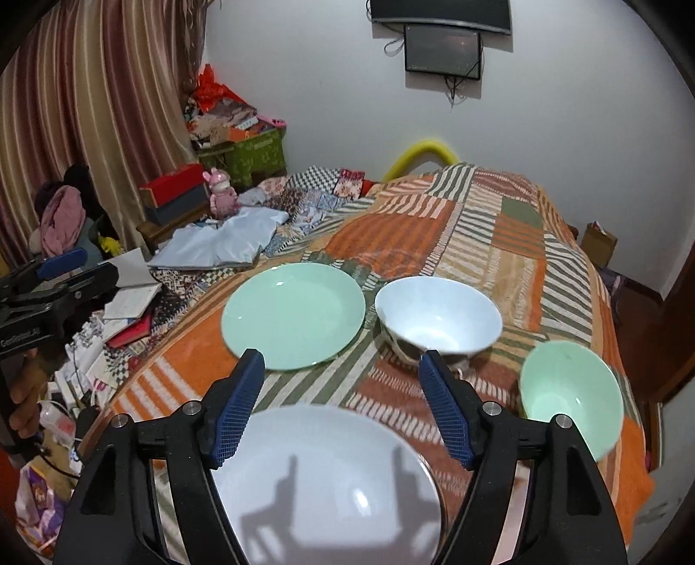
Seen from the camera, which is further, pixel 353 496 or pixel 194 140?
pixel 194 140

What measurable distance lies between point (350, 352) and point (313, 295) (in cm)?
11.0

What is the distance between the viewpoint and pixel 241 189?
1.47 metres

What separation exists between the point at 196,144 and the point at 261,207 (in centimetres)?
94.8

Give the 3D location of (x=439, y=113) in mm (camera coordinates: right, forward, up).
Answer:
(547, 1168, 958)

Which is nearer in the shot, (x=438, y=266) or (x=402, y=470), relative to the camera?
(x=402, y=470)

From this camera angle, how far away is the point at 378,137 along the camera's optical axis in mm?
1421

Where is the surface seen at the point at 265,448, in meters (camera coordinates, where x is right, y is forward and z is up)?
(-0.064, 0.194, -0.137)

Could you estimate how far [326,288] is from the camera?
14.79 inches

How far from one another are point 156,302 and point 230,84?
1815mm

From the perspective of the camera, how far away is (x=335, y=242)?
0.47 meters

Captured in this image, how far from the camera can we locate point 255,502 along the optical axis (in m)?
0.16

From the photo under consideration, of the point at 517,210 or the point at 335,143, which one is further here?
the point at 335,143

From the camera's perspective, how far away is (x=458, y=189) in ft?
1.91

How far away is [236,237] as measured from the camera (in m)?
0.78

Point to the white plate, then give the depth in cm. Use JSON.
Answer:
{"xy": [325, 477], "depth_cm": 17.7}

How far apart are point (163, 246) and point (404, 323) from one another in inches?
34.85

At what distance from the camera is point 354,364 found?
0.27 m
